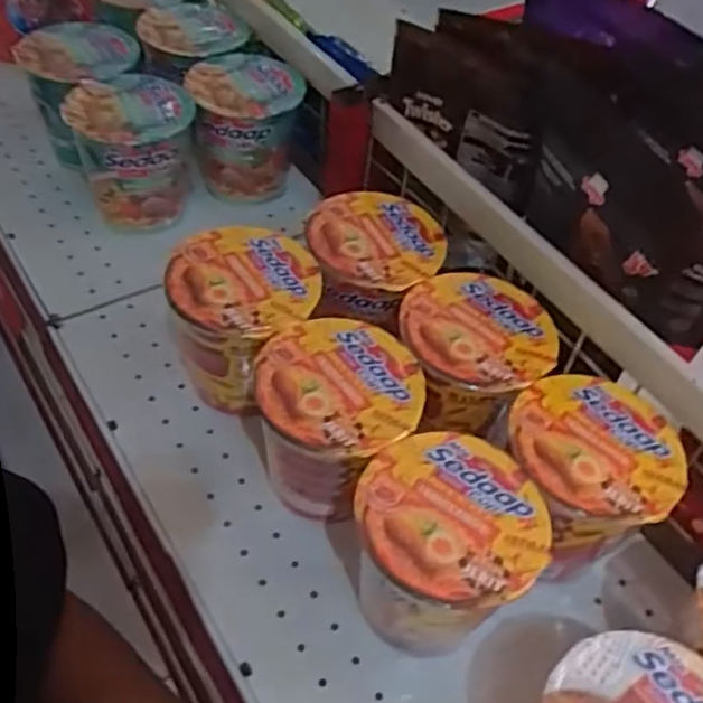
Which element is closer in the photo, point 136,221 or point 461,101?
point 461,101

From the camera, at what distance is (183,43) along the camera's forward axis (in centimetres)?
73.4

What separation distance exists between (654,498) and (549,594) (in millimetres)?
112

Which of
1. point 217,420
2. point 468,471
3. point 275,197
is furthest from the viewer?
point 275,197

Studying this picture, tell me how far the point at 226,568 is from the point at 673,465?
29.3 centimetres

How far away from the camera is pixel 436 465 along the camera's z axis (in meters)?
0.441

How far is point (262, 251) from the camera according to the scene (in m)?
0.540

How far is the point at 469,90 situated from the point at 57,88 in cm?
35.6

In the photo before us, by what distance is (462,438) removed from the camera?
0.454 metres

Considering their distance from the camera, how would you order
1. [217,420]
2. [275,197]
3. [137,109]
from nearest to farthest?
[217,420]
[137,109]
[275,197]

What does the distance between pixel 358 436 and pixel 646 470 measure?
17.5cm

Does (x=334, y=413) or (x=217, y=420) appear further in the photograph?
(x=217, y=420)

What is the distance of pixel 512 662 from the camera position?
50.9cm

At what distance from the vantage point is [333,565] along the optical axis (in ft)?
1.666

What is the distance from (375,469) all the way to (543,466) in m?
0.102

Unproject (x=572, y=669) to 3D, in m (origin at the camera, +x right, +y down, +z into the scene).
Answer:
(0.109, 0.157, 0.368)

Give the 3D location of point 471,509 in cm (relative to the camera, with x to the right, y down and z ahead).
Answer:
(6.8, 9.0, 42.4)

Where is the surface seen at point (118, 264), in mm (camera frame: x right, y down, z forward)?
(-206, -77, 662)

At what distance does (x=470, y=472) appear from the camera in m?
0.440

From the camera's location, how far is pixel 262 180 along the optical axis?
725mm

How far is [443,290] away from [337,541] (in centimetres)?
19.2

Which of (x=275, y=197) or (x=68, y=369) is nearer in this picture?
(x=68, y=369)

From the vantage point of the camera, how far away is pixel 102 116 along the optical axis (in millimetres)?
623
